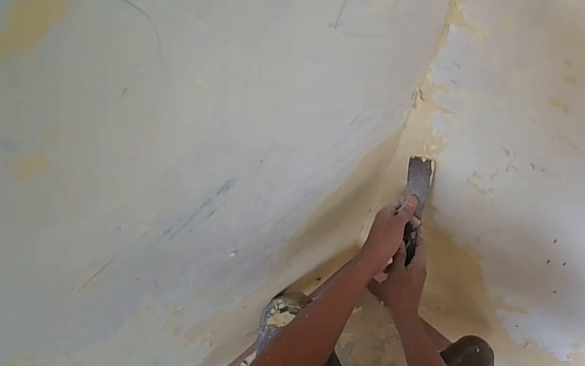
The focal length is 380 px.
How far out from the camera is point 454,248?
60.3 cm

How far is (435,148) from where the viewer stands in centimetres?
49.9

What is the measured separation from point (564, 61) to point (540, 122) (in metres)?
0.082

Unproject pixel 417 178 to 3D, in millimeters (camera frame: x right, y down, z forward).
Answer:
(184, -6, 538)

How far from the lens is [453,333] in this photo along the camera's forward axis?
79.6 centimetres

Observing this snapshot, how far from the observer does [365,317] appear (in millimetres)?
1000

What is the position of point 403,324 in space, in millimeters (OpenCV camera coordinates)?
(142, 198, 476)

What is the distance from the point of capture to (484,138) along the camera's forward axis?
0.415m

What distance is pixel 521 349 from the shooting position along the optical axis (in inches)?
24.67

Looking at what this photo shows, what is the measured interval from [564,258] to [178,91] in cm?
50.6

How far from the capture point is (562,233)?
1.296 ft

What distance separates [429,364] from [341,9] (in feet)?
1.419

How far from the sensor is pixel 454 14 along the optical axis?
34.4 cm

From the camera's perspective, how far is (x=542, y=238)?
0.429 metres

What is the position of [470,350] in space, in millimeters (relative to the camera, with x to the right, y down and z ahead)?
(305, 317, 586)
